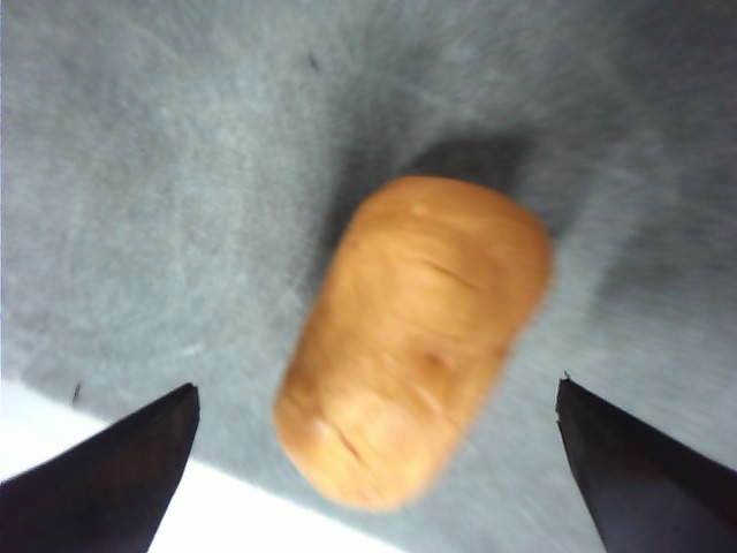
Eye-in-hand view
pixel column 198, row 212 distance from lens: 0.158 m
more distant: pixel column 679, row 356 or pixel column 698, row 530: Pixel column 679, row 356
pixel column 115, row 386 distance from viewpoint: 0.183 m
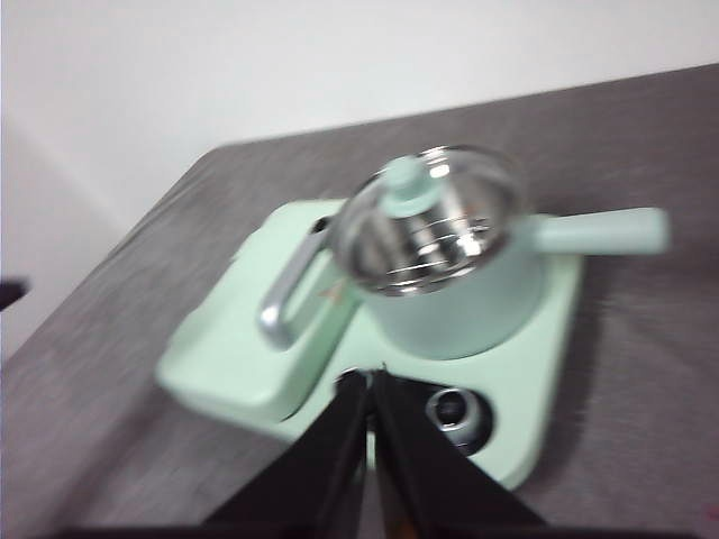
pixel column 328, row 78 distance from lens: 0.858 m
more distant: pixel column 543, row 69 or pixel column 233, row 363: Pixel column 543, row 69
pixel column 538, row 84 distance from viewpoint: 0.716 m
